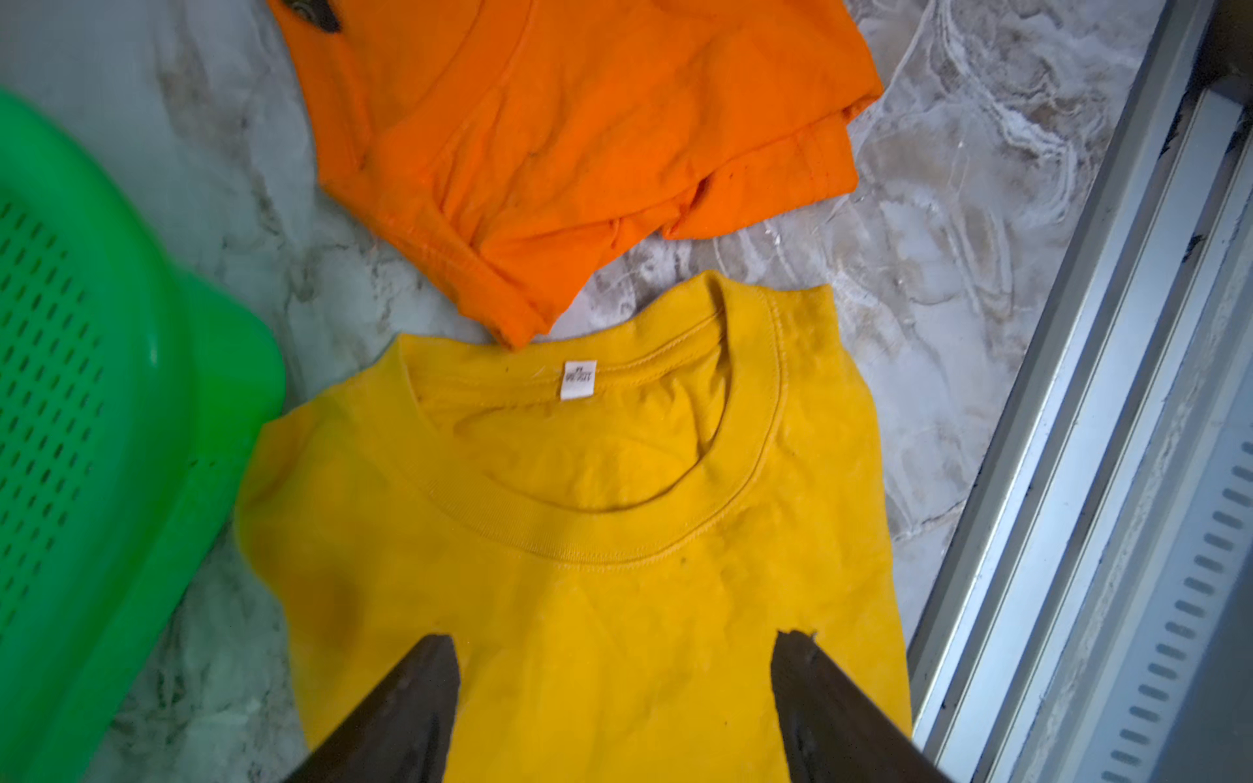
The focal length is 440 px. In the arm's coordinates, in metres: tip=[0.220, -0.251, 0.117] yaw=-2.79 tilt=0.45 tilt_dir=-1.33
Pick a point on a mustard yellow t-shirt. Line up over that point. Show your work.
Mustard yellow t-shirt: pixel (609, 543)
Where the gripper would land: (609, 525)
Error right in the picture ≈ 0.001 m
Error up in the picture ≈ -0.007 m
Picture right, in the arm's axes = (cos(yaw), sin(yaw)) = (cos(-2.79), sin(-2.79)) = (-0.939, -0.344)
Picture up, in the arm's axes = (-sin(yaw), cos(yaw)) = (0.344, -0.939)
Move = error right × picture right + error up × picture up = 0.001 × (-0.939, -0.344) + (-0.007) × (0.344, -0.939) = (-0.003, 0.006) m
New position = tip + move = (0.220, -0.251) + (-0.003, 0.006) = (0.217, -0.245) m
Distance to move = √((-0.003)² + 0.006²) = 0.007 m
Lined up to begin with (within 0.02 m)? 0.007 < 0.02, so yes
